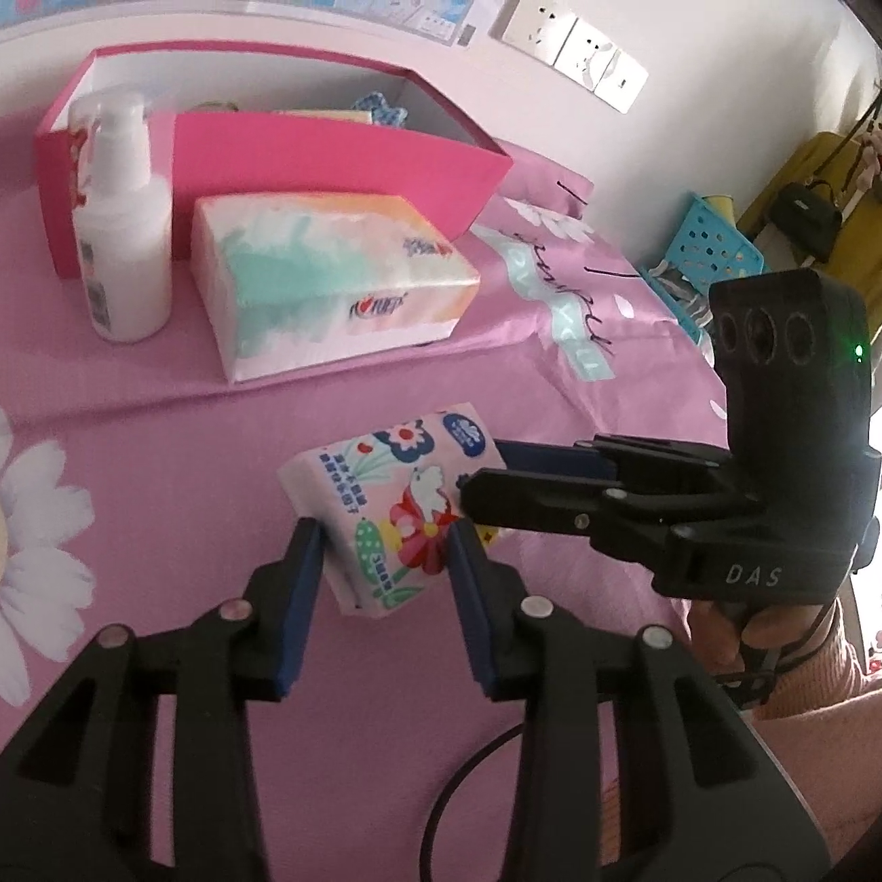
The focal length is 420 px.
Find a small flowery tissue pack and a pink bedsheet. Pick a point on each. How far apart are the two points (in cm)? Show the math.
Small flowery tissue pack: at (394, 516), depth ≈ 11.8 cm
Pink bedsheet: at (129, 435), depth ≈ 14.8 cm
Gap in the image plane ≈ 10.9 cm
Depth gap = 14.8 − 11.8 = 3.0 cm
Straight-line distance = √(gap in the image plane² + depth gap²) = √(10.9² + 3.0²) = 11.3 cm
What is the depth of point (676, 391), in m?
0.323
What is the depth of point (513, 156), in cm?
42.2
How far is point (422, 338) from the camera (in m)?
0.219
